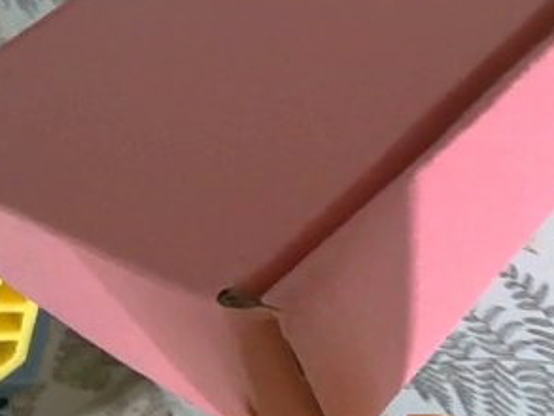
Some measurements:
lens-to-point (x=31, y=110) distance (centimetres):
16.5
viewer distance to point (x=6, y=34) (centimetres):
50.2
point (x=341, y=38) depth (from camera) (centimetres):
12.8
